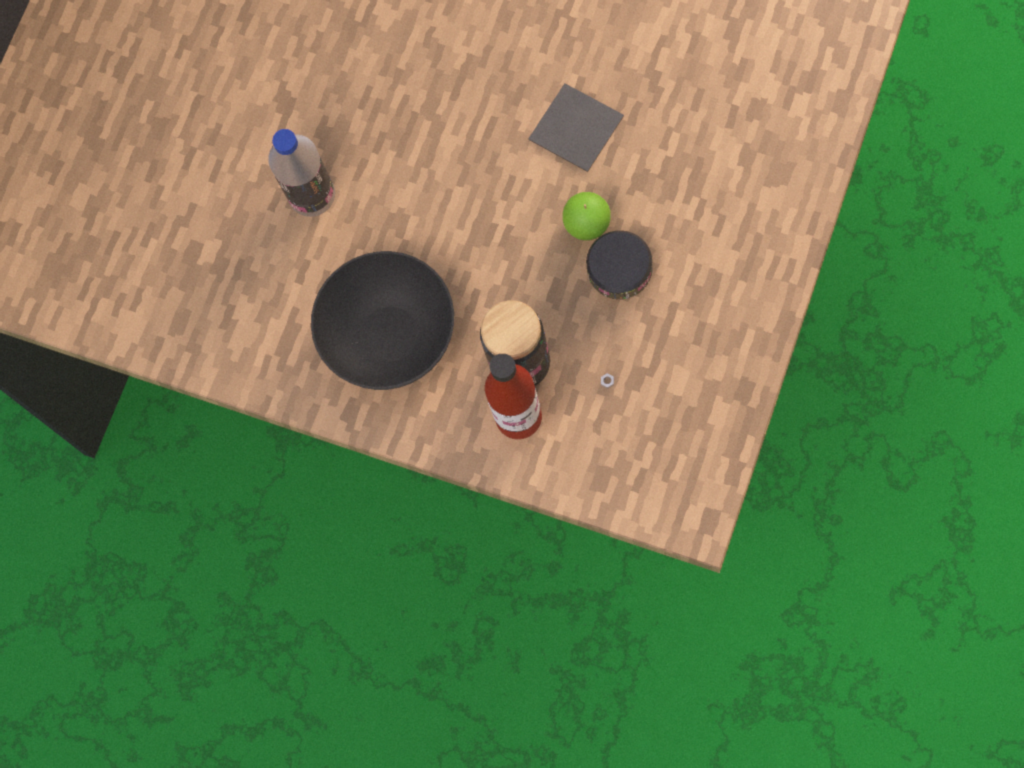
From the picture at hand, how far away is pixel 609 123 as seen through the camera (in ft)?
8.128

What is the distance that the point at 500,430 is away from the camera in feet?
7.772

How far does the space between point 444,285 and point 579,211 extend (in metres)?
0.199

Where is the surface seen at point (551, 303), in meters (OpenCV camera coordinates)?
(0.051, -0.105, 2.420)

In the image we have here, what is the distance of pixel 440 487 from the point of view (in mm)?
3296

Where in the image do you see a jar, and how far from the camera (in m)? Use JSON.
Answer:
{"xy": [516, 337], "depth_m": 2.257}

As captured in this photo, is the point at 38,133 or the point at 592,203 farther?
the point at 38,133

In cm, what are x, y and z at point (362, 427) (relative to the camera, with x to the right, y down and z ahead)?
(-19.2, 5.6, 239.6)

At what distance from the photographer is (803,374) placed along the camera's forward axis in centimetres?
329.6

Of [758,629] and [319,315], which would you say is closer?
[319,315]

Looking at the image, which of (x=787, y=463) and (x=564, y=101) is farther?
(x=787, y=463)

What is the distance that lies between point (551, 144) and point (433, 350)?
32.5 centimetres

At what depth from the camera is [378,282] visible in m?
2.426

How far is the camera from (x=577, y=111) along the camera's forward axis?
8.157 ft

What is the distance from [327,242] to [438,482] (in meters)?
0.912

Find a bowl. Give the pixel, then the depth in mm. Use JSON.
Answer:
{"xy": [382, 320], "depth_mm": 2429}

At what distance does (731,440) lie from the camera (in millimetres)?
2349

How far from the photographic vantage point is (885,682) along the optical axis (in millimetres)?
3137

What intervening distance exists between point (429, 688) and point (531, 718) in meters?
0.183
